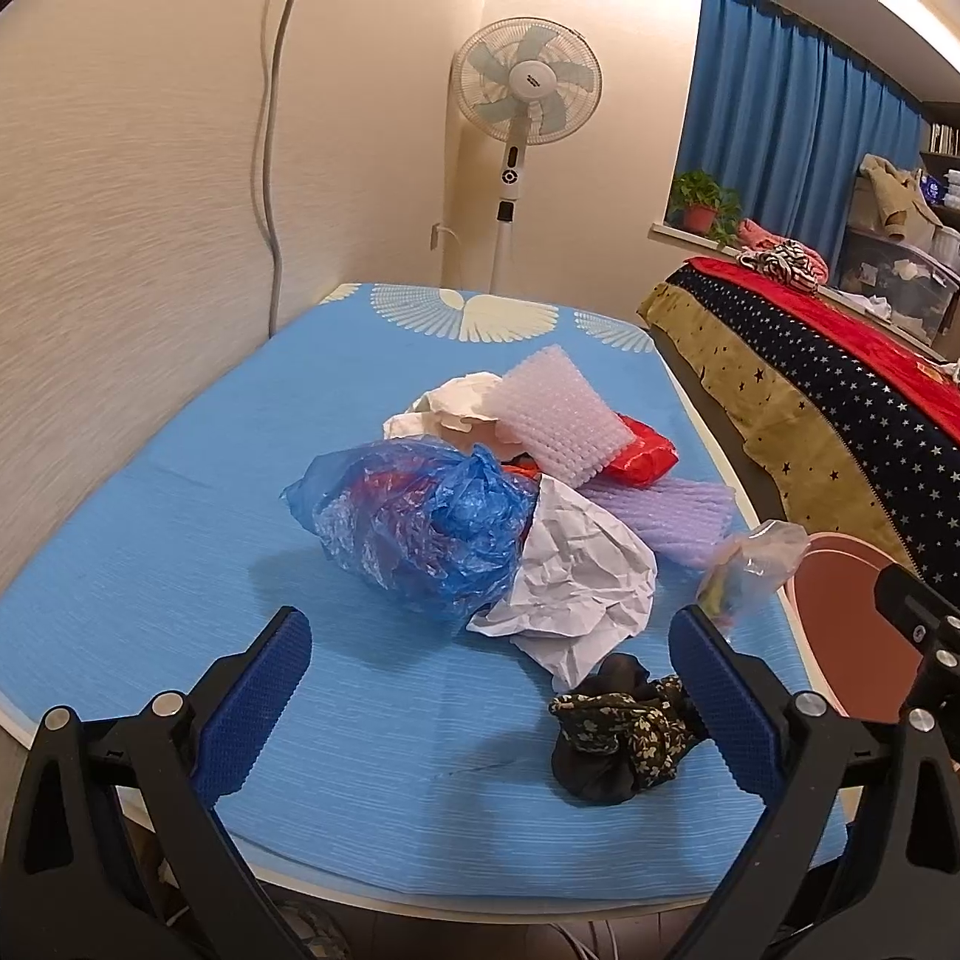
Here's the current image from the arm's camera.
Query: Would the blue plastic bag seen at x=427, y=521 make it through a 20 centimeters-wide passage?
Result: yes
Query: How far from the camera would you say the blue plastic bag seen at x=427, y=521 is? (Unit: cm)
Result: Roughly 17.7 centimeters.
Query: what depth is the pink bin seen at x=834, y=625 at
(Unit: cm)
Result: Depth: 35.3 centimeters.
